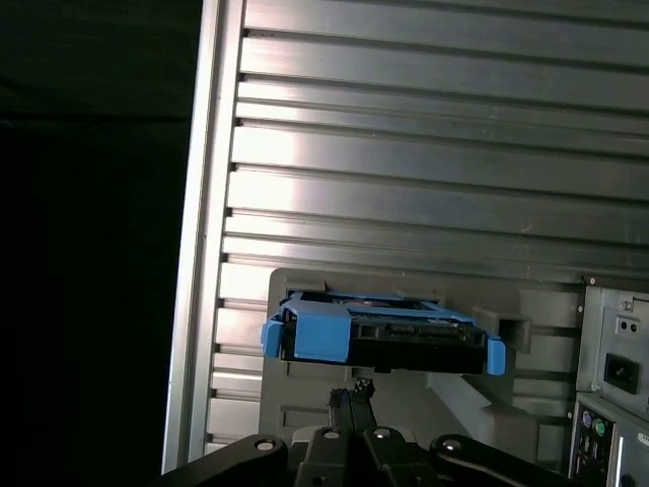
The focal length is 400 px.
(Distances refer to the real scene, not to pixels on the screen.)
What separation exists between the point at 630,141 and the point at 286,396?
374 millimetres

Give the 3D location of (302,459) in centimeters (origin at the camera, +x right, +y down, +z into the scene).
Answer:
(-0.6, 5.7, 10.8)

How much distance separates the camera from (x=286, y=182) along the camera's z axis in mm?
349

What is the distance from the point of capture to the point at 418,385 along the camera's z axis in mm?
342

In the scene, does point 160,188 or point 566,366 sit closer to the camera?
point 566,366

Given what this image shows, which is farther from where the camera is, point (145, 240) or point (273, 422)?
point (145, 240)

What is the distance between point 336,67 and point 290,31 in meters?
0.051

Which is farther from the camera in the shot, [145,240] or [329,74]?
[145,240]

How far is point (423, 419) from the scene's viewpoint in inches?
13.50

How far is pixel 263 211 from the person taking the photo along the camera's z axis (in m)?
0.349

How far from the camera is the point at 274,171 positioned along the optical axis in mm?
349

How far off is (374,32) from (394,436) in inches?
13.29

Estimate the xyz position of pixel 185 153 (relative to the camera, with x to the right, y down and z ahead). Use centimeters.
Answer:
(-38.5, -26.0, 110.6)

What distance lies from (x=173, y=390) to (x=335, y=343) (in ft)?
0.717

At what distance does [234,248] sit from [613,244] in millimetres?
333

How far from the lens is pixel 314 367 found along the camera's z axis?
332 mm

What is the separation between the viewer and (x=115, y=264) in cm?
110.7

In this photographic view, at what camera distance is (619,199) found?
13.84 inches

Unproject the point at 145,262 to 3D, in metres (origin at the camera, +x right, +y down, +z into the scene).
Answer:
(-0.496, 0.040, 1.107)

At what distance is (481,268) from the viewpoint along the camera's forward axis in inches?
13.79

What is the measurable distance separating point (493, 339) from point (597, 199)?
243 mm

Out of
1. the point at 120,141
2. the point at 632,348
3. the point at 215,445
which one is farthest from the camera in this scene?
the point at 120,141

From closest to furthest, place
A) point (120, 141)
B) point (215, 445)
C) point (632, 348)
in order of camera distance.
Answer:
point (632, 348) → point (215, 445) → point (120, 141)
